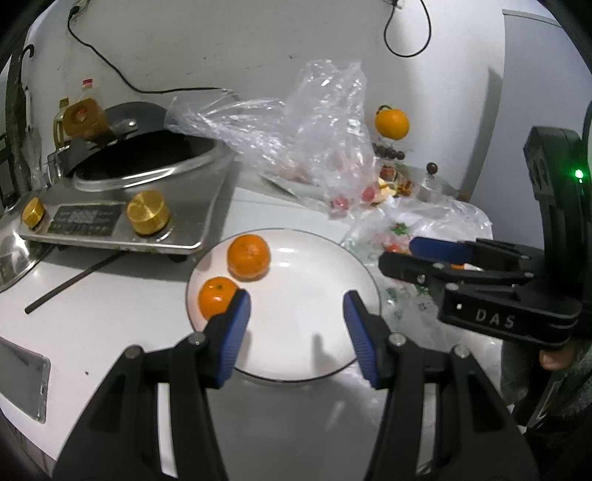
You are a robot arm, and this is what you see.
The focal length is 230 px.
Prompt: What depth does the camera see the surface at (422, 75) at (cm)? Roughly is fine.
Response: 52 cm

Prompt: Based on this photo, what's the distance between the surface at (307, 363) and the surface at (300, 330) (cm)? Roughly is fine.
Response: 4 cm

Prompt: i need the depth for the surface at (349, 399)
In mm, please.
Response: 145 mm

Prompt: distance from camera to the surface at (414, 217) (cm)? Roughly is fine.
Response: 32 cm

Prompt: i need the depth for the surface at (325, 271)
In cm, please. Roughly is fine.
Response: 25 cm

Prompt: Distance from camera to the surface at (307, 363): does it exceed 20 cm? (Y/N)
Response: N

